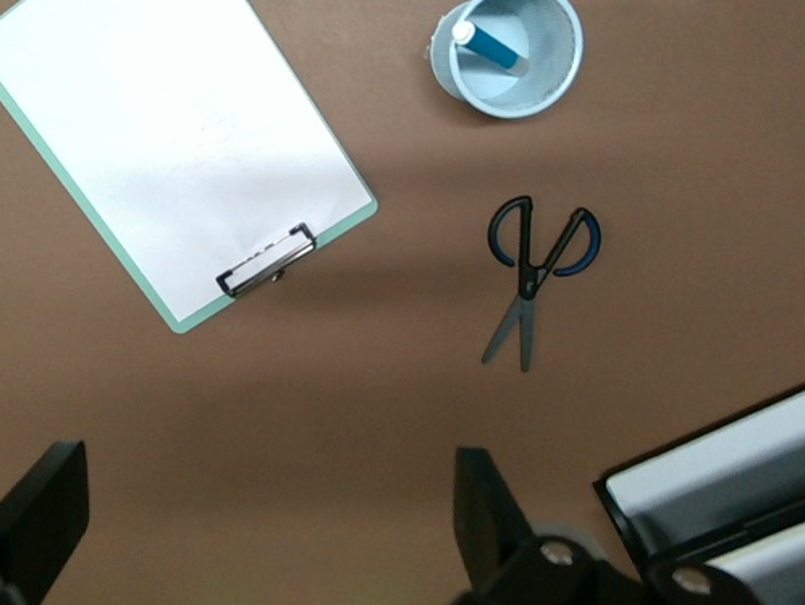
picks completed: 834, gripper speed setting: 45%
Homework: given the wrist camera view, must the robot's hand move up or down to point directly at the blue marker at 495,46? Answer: Up
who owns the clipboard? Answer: can't tell from the photo
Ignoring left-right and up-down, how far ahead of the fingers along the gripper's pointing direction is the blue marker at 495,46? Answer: 0.300 meters
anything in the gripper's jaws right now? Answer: no, they look empty
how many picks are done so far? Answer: 834 picks have been completed.
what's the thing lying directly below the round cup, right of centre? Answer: a pair of open scissors
